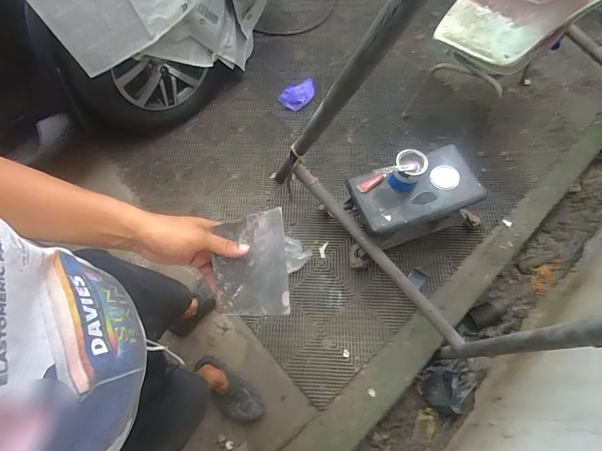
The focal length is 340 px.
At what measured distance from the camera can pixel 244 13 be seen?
1652 mm

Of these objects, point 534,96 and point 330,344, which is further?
point 534,96

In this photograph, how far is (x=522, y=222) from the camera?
1.532 m

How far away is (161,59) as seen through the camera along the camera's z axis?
145.5cm

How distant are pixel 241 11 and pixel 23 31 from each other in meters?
0.910

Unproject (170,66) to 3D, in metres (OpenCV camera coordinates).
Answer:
(-0.586, -0.711, 1.510)

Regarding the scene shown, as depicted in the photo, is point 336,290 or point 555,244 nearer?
point 336,290

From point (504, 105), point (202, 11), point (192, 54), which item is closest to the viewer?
point (202, 11)

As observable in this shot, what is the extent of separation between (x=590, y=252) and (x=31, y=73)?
2.228 m

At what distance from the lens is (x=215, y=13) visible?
142.9cm

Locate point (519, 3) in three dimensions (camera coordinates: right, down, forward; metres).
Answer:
(0.935, -0.956, 1.497)

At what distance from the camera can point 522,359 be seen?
1.229m

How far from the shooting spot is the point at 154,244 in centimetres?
40.2

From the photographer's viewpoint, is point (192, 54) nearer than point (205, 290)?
No

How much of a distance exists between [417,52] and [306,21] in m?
0.662

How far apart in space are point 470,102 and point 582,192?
0.712 meters

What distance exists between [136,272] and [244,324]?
2.471 ft

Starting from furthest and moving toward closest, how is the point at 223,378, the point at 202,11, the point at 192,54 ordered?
the point at 192,54 > the point at 202,11 > the point at 223,378

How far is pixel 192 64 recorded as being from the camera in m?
1.573

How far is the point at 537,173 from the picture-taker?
1621mm

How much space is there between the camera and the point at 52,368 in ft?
0.955

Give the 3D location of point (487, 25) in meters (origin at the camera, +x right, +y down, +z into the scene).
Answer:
(0.803, -0.864, 1.499)

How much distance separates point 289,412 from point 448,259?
894 mm
